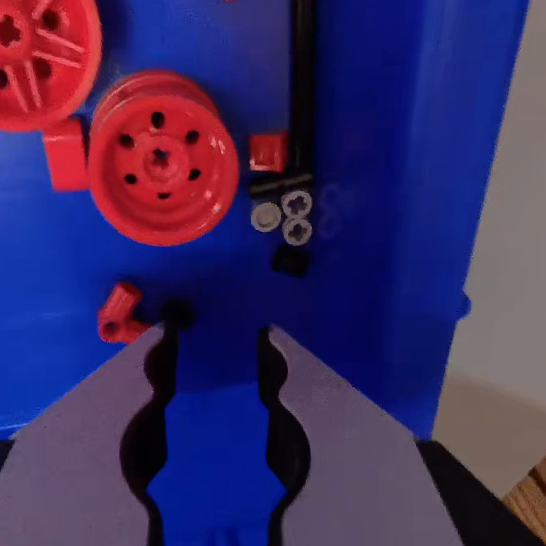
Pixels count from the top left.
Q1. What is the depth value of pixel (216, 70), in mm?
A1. 135

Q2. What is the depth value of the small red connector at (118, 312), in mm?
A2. 150

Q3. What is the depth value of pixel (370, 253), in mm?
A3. 122

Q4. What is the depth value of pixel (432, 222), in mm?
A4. 109

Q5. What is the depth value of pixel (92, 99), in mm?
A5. 132

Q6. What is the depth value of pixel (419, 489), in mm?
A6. 84

